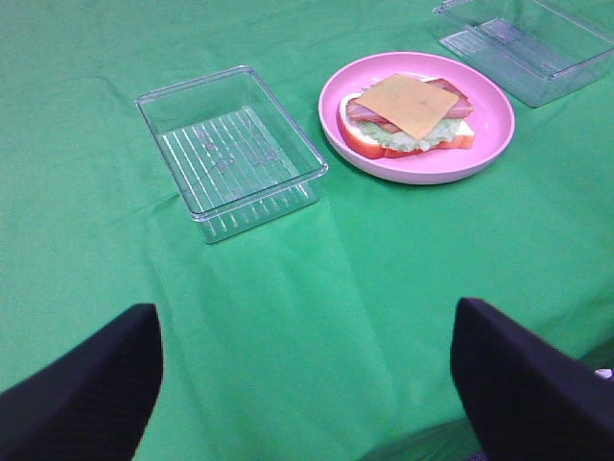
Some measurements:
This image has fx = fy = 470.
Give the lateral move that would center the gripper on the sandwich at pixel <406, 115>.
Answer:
Right: 0.112 meters.
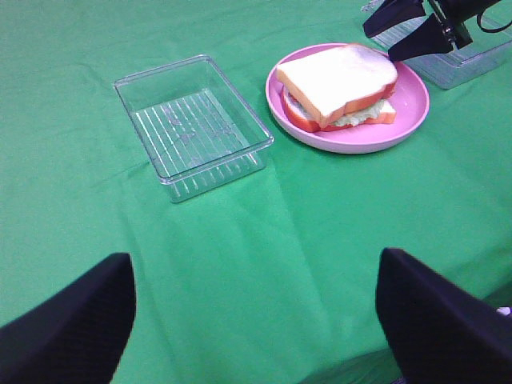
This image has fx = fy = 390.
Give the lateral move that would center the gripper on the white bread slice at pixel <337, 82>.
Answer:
Right: 0.110 meters.
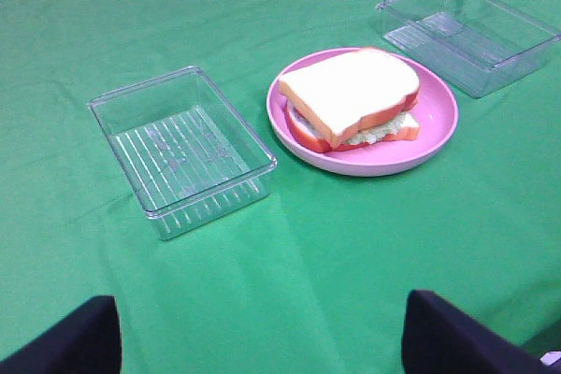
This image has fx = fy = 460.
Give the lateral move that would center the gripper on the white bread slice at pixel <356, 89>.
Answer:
Right: 0.111 meters.
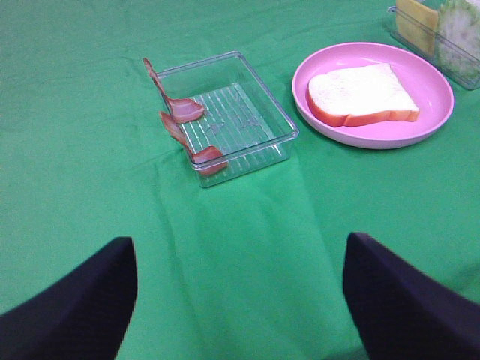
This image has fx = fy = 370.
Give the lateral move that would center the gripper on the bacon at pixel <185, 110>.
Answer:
Left: 0.070 meters.
